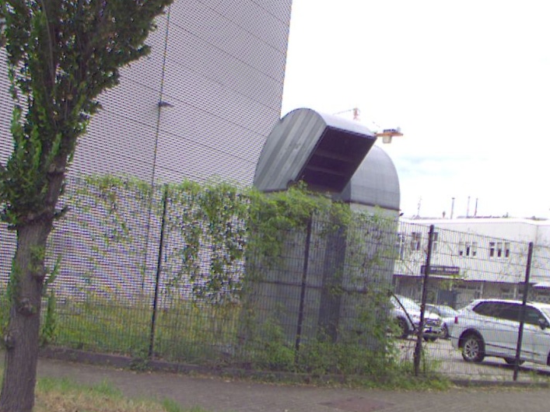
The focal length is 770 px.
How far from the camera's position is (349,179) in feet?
43.2

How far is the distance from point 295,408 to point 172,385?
183 centimetres

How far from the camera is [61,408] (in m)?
7.10

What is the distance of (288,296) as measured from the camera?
12.9 metres

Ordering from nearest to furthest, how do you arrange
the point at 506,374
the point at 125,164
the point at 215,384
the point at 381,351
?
the point at 215,384, the point at 381,351, the point at 506,374, the point at 125,164

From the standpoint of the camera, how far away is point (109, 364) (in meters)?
11.2

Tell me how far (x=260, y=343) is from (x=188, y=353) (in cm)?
122

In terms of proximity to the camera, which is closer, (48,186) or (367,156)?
(48,186)

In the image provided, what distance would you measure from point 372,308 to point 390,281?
1.78ft

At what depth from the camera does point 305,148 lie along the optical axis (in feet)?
41.8

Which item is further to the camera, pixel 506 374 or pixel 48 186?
pixel 506 374

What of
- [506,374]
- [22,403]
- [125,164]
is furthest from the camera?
[125,164]

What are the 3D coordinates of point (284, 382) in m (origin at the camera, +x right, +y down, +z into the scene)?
(0.14, 2.57, 11.38)

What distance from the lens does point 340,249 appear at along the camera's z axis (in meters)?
12.3

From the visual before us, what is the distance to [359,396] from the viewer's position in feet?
36.6

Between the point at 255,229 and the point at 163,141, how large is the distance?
1335 centimetres

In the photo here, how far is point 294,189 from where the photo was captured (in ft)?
39.4

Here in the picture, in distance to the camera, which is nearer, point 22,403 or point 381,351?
point 22,403

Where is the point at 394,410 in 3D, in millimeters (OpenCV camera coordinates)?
(1606, 2656, 10172)

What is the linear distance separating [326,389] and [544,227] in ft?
237

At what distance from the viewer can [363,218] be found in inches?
495

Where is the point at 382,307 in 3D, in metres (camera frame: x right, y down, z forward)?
(1.78, 1.62, 12.68)

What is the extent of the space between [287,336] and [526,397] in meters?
4.28
